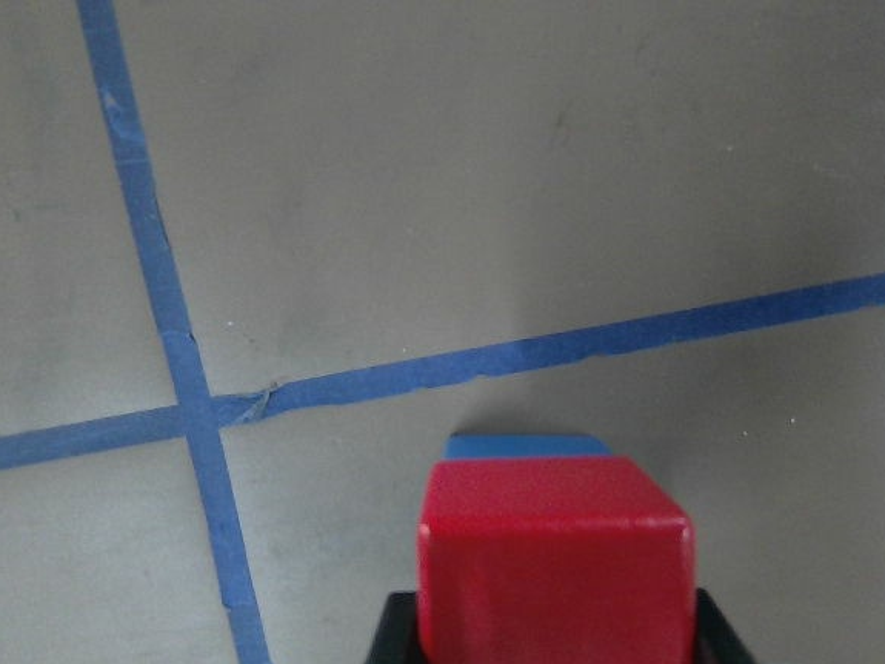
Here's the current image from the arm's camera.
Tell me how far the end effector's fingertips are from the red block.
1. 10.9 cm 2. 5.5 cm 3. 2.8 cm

3.

